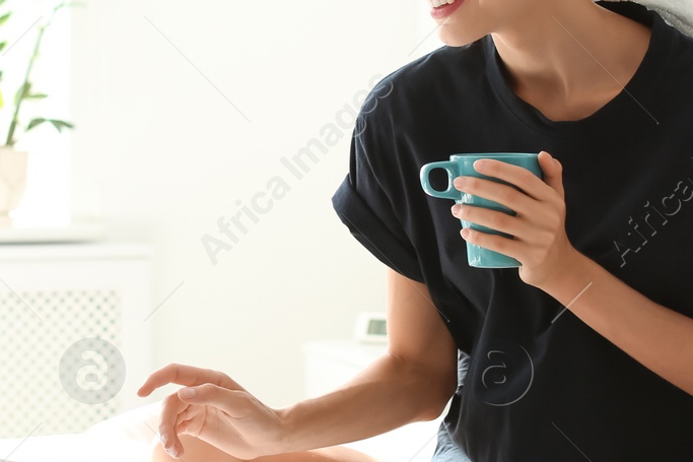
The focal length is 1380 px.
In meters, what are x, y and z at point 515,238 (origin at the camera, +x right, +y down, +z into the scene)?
(0.15, 0.01, 1.24)

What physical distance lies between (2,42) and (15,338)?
26.8 inches

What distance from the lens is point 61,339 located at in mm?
3159

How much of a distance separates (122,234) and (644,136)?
2087 mm

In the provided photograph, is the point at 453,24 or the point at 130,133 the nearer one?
the point at 453,24

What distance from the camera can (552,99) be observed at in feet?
4.96

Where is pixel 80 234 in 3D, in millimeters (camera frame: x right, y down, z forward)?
(-624, 7, 3211)

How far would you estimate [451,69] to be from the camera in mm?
1596

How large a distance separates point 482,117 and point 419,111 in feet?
0.28

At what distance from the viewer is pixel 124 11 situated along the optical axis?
3.30 meters

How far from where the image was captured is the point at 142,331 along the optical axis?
326 centimetres

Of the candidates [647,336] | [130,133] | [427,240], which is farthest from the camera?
[130,133]

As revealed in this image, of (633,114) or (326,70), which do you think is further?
(326,70)

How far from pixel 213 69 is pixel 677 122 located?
2.10m

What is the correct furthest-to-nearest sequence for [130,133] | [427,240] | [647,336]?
[130,133] > [427,240] > [647,336]

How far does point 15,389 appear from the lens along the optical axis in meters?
3.12

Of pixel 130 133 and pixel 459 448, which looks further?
pixel 130 133

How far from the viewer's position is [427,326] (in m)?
1.65

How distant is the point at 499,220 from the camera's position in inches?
48.4

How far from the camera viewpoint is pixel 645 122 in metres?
1.44

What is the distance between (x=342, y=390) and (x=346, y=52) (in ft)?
6.82

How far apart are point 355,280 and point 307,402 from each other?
2.06m

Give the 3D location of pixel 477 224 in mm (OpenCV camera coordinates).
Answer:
(117, -6, 1241)
